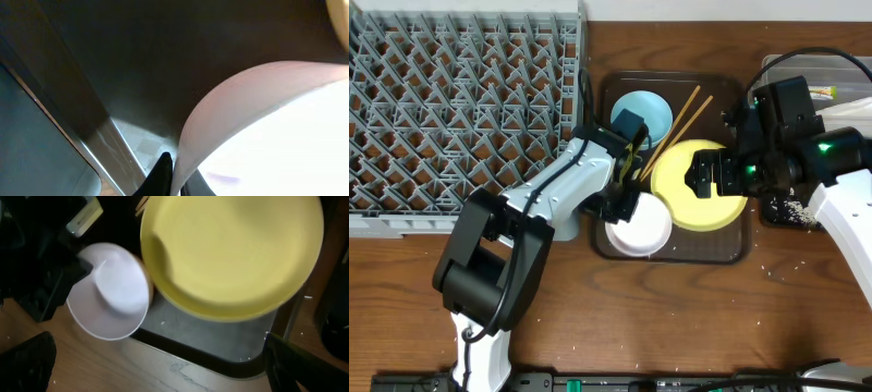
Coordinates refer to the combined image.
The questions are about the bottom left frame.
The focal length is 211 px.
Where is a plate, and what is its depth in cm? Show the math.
Position in the image: (233, 233)
Edge pixels: (141, 240), (322, 240)
Span in pixels = 322 − 141 = 181 px
True span ≈ 18.8 cm
Depth = focal length × true span / span in pixels = 211 × 18.8 / 181 = 21.9 cm
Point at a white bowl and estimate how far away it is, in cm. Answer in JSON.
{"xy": [109, 290], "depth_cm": 30.6}
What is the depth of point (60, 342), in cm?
36.1
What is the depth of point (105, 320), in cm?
29.9
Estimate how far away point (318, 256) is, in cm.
20.3
